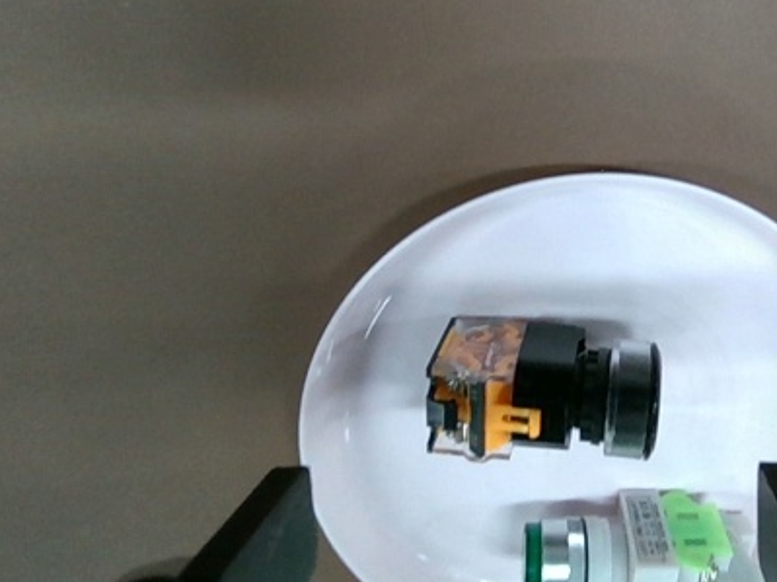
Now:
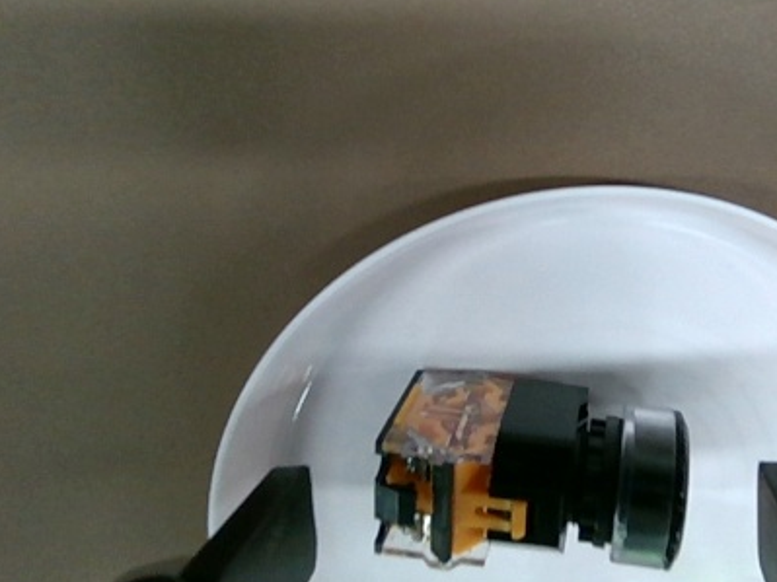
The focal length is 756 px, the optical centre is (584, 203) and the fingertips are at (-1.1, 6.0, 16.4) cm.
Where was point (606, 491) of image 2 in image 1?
[599, 401]
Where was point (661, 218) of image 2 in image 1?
[640, 195]
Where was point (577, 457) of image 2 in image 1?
[577, 378]
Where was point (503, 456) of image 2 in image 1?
[521, 378]
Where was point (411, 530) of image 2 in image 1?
[454, 434]
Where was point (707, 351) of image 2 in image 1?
[676, 293]
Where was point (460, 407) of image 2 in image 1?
[487, 343]
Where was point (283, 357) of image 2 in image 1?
[353, 307]
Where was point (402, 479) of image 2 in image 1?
[446, 396]
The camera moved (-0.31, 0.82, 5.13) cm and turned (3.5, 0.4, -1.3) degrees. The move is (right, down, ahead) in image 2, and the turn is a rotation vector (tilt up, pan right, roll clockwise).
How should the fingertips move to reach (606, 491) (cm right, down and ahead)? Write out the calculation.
Same point in image 1: (599, 401)
Lens distortion: small
With the camera's turn undone = (599, 401) rotated by (-3.5, -0.4, 1.3) degrees = (589, 451)
Shift in y = 451 - 491 = -40 px
Pixels from centre = 451 - 203 = 248 px
Depth = (focal length * move down - pixels from centre * move ahead) / shift = (756 * 0.82 - 248 * 5.13) / (-40) = (619.92 - 1272.24) / (-40) = -652.32 / (-40) = 16.3 cm
Right of the camera = (x - centre x) * depth / focal length = (606 - 584) * 16.3 / 756 = 0.5 cm
Down from the camera = (y - centre y) * depth / focal length = (491 - 203) * 16.3 / 756 = 6.2 cm
From the fingertips = (right, down, depth) - fingertips = (0.5, 6.2, 16.3) - (-1.1, 6.0, 16.4) = (1.6, 0.2, -0.1) cm
Between the fingers? yes
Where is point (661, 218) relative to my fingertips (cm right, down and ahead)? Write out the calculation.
Same point in image 1: (640, 195)
Lens distortion: small
With the camera's turn undone = (640, 195) rotated by (-3.5, -0.4, 1.3) degrees = (634, 242)
Shift in x = 634 - 661 = -27 px
Pixels from centre = 634 - 584 = 50 px
Depth = (focal length * move right - pixels from centre * move ahead) / shift = (756 * (-0.31) - 50 * 5.13) / (-27) = (-234.36 - 256.5) / (-27) = -490.86 / (-27) = 18.2 cm
Right of the camera = (x - centre x) * depth / focal length = (661 - 584) * 18.2 / 756 = 1.9 cm
Down from the camera = (y - centre y) * depth / focal length = (218 - 203) * 18.2 / 756 = 0.4 cm
From the fingertips = (right, down, depth) - fingertips = (1.9, 0.4, 18.2) - (-1.1, 6.0, 16.4) = (3.0, -5.6, 1.8) cm
Between the fingers? no
